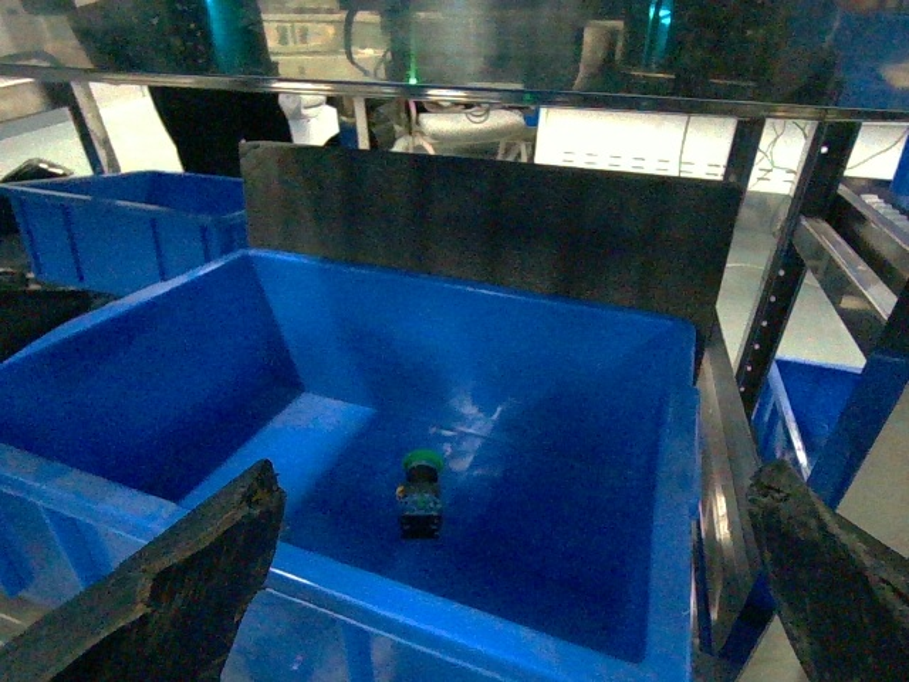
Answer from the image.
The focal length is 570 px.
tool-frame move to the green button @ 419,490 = left by 5.2 cm, then down by 27.7 cm, then forward by 28.5 cm
